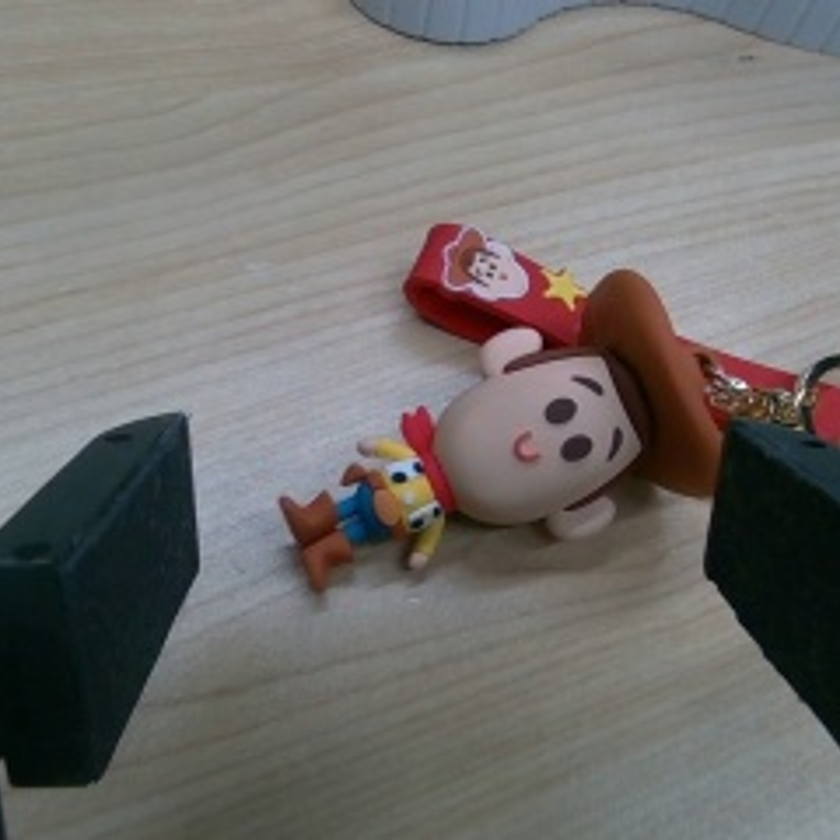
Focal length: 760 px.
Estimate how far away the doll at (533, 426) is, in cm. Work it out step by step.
True size ≈ 7.0 cm
Edge pixels: (282, 510), (697, 372)
Apparent size = √((697 − 282)² + (510 − 372)²) = 437 px
Depth = focal length × true size / apparent size = 760 × 7.0 / 437 = 12.2 cm
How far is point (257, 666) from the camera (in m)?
0.118
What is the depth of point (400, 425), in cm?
14.3
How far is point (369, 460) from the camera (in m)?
0.129
